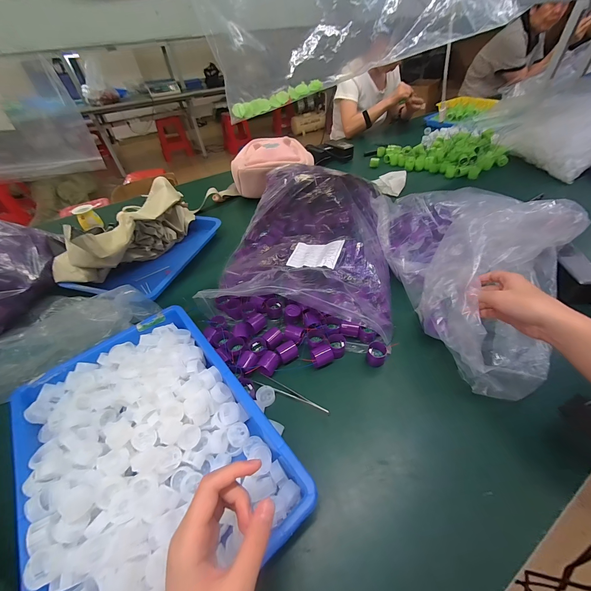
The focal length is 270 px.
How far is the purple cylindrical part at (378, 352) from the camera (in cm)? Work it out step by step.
Endpoints: (377, 340), (377, 367)
True size ≈ 4.4 cm
Apparent size = 367 - 340 = 27 px
Depth = focal length × true size / apparent size = 270 × 4.4 / 27 = 44.0 cm
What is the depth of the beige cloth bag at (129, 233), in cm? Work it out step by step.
Endpoints: (52, 274), (187, 204)
True size ≈ 37.6 cm
Apparent size = √((187 - 52)² + (274 - 204)²) = 152 px
Depth = focal length × true size / apparent size = 270 × 37.6 / 152 = 66.8 cm
